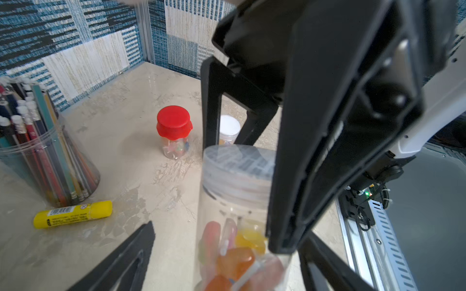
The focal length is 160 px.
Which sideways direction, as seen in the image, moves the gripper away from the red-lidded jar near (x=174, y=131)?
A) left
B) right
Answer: B
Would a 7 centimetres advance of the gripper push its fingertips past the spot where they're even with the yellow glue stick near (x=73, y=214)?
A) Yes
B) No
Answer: B
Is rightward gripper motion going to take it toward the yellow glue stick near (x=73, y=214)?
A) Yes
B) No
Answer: B
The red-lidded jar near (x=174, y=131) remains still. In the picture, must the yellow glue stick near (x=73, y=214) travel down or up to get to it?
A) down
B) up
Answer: B
